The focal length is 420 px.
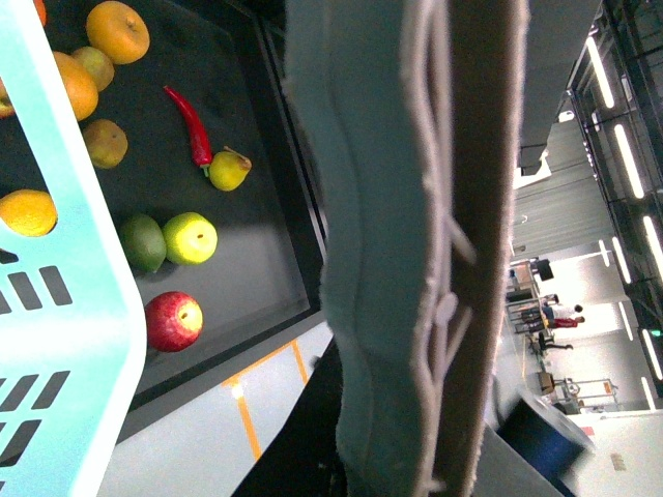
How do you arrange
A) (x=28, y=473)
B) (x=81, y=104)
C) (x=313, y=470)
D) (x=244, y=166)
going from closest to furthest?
1. (x=313, y=470)
2. (x=28, y=473)
3. (x=81, y=104)
4. (x=244, y=166)

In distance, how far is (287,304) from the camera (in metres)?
0.868

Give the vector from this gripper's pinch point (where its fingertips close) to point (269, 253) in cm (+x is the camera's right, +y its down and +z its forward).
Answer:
(-13.6, -2.0, 75.8)

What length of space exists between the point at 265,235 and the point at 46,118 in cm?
67.1

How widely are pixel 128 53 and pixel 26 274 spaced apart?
479 mm

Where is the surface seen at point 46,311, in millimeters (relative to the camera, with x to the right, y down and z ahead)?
(-157, 32, 226)

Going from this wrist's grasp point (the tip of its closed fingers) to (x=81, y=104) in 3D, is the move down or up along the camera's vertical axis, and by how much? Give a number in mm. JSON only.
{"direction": "up", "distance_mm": 196}

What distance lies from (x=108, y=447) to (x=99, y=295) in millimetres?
79

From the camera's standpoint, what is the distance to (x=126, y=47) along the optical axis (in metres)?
0.579

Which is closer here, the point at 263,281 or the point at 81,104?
the point at 81,104

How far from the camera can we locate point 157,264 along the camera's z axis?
0.561 meters

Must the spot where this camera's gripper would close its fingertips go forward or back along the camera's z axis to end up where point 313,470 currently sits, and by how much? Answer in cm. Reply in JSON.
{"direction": "back", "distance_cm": 4.2}

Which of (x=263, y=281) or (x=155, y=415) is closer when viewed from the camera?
(x=155, y=415)

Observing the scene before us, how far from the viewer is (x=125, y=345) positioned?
0.216m

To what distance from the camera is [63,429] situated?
18.9 cm

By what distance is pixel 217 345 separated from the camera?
66.0 centimetres

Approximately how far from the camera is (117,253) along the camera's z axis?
0.727 feet

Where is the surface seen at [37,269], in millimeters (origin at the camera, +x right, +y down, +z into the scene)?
(-162, 10, 227)

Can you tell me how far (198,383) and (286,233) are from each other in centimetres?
43.0

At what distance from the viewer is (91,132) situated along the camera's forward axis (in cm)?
51.6

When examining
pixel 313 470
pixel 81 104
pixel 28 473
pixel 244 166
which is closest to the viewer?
pixel 313 470

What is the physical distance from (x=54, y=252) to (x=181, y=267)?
0.424m

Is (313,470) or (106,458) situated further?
(106,458)

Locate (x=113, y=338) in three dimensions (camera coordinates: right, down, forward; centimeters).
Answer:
(-11.6, 4.6, 21.8)

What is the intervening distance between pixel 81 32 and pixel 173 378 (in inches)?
19.74

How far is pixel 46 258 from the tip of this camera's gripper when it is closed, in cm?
20.5

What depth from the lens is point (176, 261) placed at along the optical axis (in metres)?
0.603
